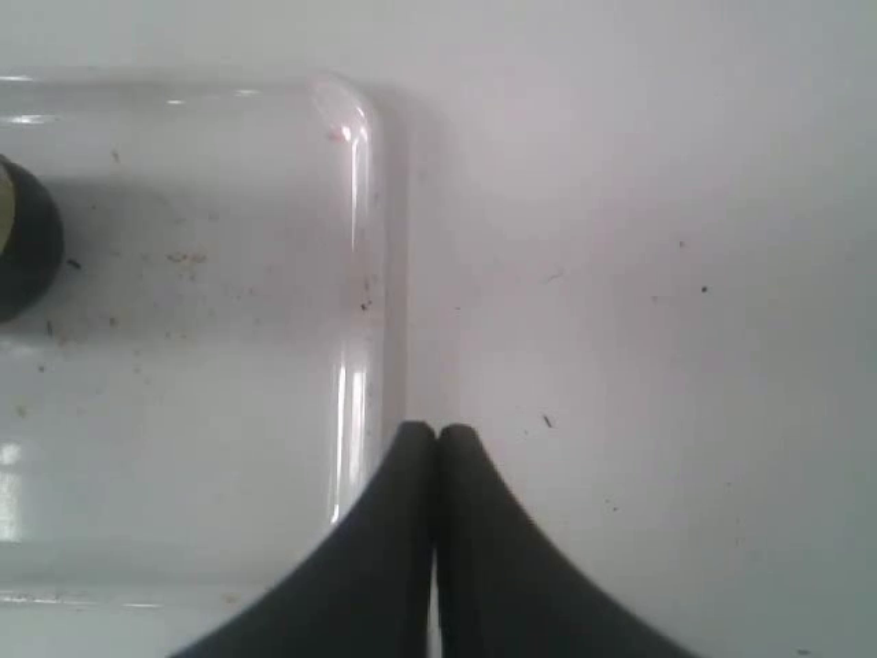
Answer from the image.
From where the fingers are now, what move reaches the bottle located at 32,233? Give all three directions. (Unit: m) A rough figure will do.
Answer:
0.14 m to the left; 0.01 m up; 0.13 m forward.
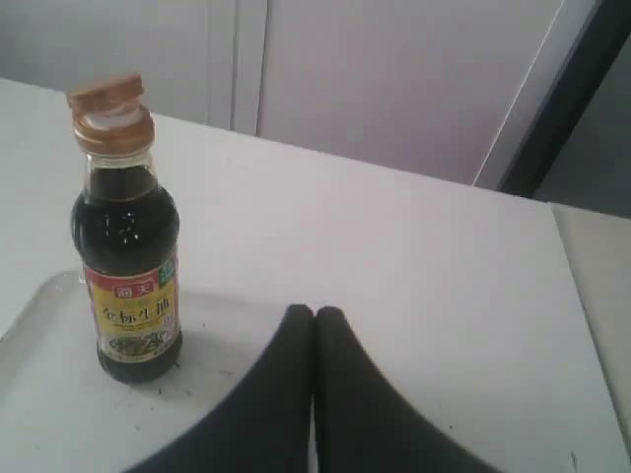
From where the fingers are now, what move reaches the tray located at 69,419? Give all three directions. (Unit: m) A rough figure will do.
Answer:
0.18 m to the left; 0.20 m down; 0.20 m forward.
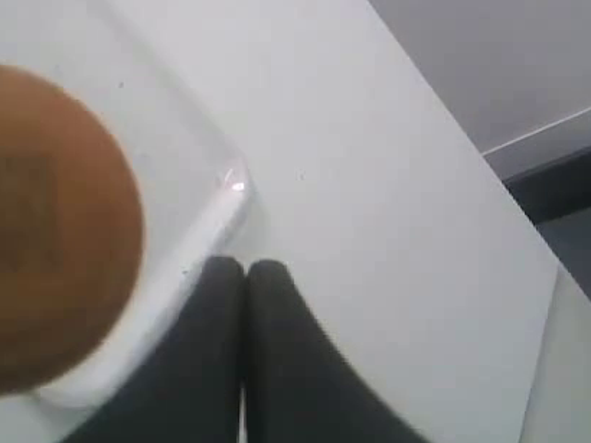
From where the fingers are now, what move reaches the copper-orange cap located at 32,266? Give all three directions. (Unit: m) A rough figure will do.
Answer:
0.03 m to the left; 0.02 m up; 0.02 m back.
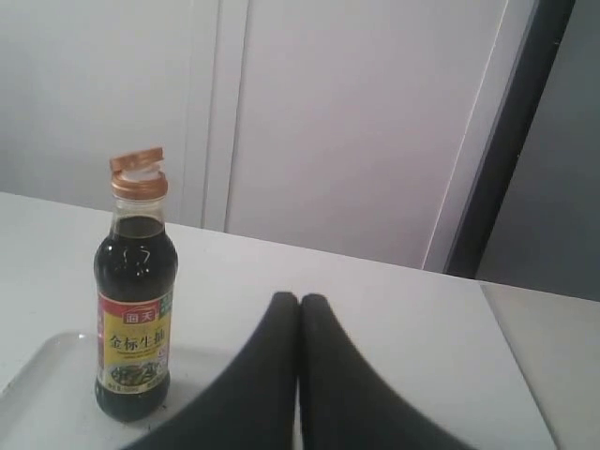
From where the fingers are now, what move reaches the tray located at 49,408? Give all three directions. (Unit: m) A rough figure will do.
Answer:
0.22 m to the left; 0.25 m down; 0.24 m forward.
